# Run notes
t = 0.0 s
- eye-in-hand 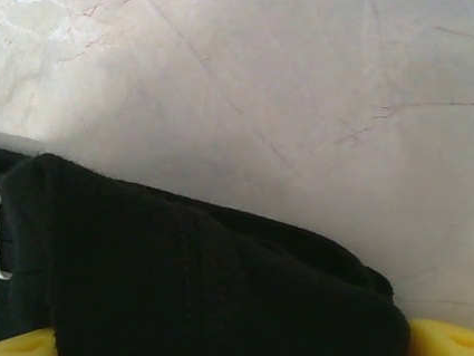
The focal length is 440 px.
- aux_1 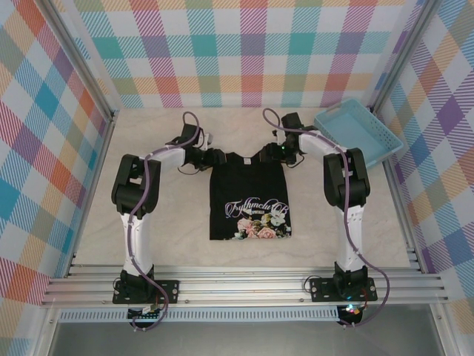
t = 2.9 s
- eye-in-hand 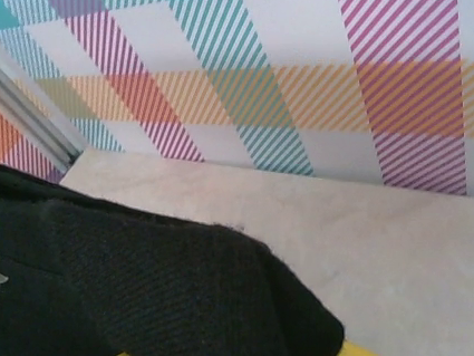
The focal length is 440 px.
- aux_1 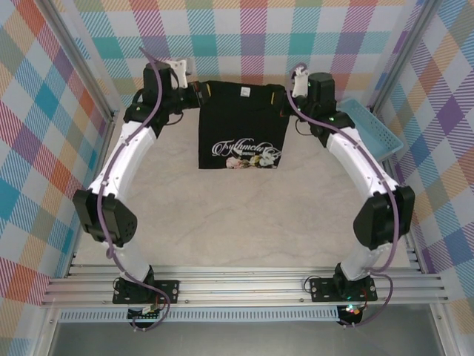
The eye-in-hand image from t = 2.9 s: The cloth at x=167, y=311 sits 2.4in from the camera.
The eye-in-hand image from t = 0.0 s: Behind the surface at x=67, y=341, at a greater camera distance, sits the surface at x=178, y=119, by 1.2in.
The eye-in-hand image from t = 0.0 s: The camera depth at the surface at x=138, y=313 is 3.1in.
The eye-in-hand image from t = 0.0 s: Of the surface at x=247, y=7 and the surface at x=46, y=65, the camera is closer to the surface at x=247, y=7.
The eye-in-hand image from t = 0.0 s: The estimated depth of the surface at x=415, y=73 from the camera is 3.3in.
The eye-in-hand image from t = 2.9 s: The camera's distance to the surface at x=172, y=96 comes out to 22.0in.
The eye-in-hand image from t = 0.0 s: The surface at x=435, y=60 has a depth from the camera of 3.3in.
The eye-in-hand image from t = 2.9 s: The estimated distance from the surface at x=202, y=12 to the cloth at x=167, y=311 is 16.1in.
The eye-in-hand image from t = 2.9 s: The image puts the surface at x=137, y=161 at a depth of 28.3in.
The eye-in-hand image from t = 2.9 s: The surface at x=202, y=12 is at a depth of 16.8in.
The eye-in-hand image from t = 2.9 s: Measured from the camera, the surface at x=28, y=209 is 3.9in away.
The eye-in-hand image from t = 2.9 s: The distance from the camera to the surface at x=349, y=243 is 18.5in.
